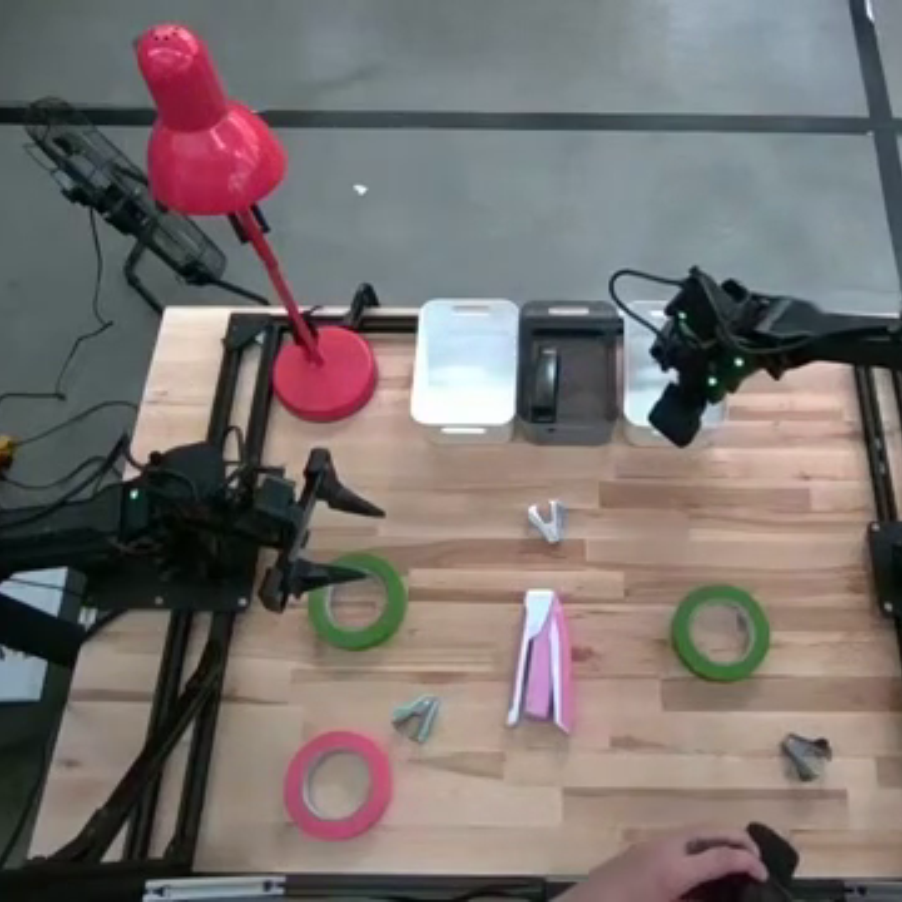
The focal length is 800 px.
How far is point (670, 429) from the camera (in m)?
0.982
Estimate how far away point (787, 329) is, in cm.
83.3
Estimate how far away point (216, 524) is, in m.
0.855
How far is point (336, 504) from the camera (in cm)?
91.4
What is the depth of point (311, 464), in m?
0.885
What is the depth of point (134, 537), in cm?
83.5
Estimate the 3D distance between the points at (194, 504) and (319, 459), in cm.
14.1
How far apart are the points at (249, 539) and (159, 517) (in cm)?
9.2
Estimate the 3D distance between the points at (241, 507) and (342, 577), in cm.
13.1
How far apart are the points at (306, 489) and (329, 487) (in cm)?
3.4
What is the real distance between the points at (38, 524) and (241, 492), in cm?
21.1
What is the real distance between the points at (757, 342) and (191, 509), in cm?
61.4
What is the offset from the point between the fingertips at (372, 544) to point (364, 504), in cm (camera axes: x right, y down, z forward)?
-1.1, -4.4, 1.1
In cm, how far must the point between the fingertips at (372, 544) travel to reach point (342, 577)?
5.0
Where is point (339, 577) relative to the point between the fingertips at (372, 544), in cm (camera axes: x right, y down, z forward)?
-2.9, 3.2, -2.8
